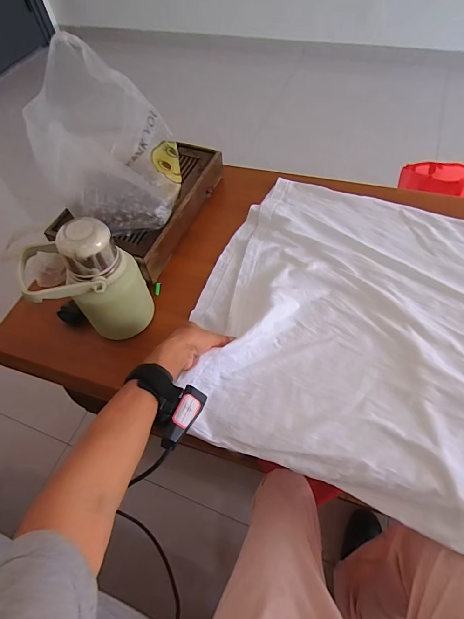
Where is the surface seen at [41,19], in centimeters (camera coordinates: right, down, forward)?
(-111.2, -168.8, 204.1)

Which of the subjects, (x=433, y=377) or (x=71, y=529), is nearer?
(x=71, y=529)

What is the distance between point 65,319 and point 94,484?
359 mm

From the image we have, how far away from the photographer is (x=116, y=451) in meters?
0.318

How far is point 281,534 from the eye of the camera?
0.490 meters

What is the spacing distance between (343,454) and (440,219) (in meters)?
0.469

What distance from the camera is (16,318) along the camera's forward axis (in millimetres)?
591

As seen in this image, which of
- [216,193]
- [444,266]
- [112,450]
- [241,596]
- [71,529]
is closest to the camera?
[71,529]

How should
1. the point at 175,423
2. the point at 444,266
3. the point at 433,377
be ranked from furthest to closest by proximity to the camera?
the point at 444,266 → the point at 433,377 → the point at 175,423

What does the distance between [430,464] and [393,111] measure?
177.3 centimetres

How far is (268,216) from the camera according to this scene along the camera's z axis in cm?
66.9

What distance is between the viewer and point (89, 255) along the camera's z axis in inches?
17.16

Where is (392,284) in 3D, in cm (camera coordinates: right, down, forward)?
(26.7, -4.2, 58.0)

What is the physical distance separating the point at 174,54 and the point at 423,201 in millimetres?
1479

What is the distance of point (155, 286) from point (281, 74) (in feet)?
5.216

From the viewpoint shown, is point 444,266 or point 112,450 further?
point 444,266

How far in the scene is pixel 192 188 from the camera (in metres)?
0.666

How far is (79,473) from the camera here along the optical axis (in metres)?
0.284

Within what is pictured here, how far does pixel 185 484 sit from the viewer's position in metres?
0.970

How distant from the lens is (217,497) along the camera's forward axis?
0.986m

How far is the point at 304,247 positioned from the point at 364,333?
0.637 ft

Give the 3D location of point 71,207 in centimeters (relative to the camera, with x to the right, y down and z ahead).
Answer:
(-27.6, -17.4, 60.0)

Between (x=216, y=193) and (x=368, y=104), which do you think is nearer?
(x=216, y=193)
